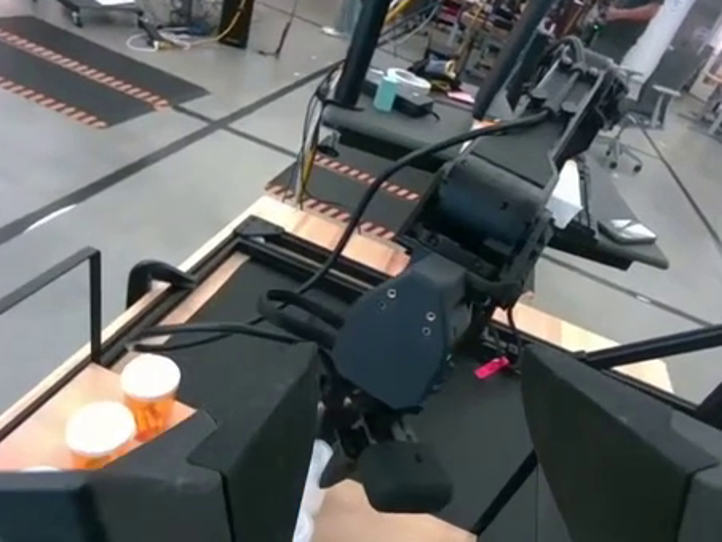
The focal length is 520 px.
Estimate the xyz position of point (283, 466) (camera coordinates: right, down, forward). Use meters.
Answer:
(-0.012, 0.029, 0.078)

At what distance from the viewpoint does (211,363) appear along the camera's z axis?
1.965 ft

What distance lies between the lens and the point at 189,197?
237.6 centimetres

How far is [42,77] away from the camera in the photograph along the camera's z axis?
113.93 inches

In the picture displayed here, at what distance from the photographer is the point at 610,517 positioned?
0.071 metres

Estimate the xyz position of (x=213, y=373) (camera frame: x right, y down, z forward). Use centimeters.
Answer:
(-16.7, 11.6, 58.9)

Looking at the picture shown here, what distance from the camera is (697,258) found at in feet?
11.167

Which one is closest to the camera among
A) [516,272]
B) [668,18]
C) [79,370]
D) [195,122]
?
[516,272]

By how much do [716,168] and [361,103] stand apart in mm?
5377

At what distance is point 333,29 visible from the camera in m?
5.237

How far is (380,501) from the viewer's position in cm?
31.6

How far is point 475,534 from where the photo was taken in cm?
47.1

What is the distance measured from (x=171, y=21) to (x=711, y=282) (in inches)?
168.73

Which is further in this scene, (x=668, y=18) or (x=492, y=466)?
(x=668, y=18)

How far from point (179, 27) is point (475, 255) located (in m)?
4.418

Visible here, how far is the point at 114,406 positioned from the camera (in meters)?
0.400

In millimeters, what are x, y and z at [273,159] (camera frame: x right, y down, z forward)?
(-485, -624, 2909)

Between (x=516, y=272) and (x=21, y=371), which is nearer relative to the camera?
(x=516, y=272)

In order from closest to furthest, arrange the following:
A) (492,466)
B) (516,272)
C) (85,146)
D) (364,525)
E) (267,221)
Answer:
(516,272) < (364,525) < (492,466) < (267,221) < (85,146)

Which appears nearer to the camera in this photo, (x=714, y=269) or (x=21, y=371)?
(x=21, y=371)

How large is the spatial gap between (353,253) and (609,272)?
2516mm

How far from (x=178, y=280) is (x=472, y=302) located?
460mm

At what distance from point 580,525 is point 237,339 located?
592 mm
